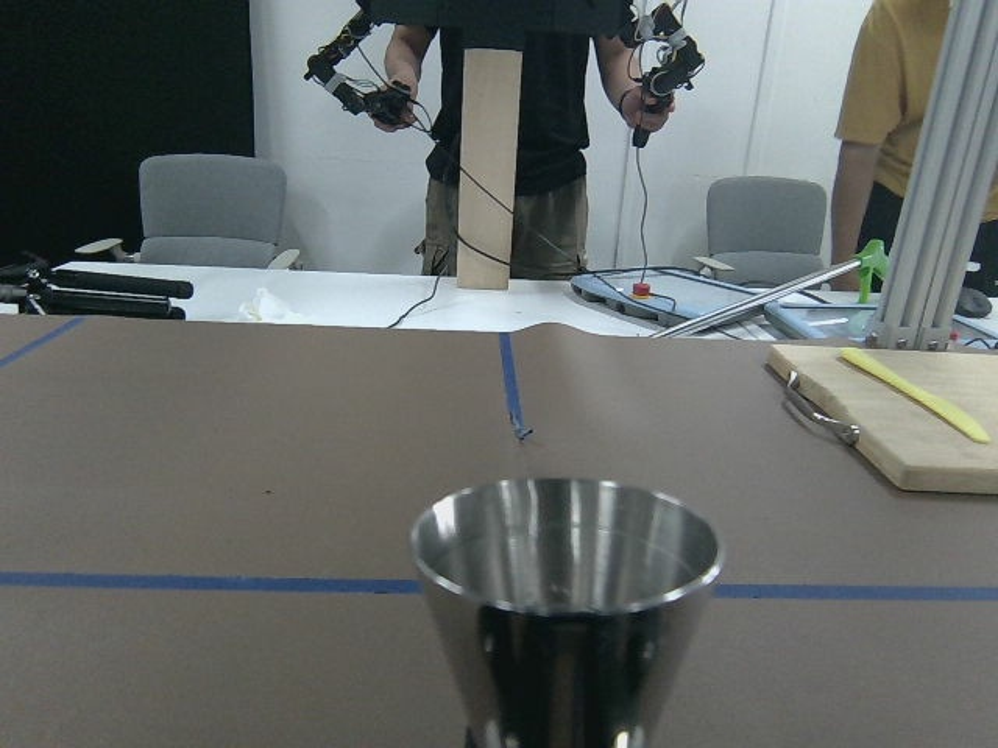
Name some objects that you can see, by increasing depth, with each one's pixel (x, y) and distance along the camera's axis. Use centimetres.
1. wooden cutting board: [909, 444]; 46.0 cm
2. yellow knife: [948, 412]; 50.8 cm
3. white crumpled tissue: [265, 306]; 104.2 cm
4. gray office chair: [197, 209]; 220.1 cm
5. gray office chair: [764, 231]; 245.0 cm

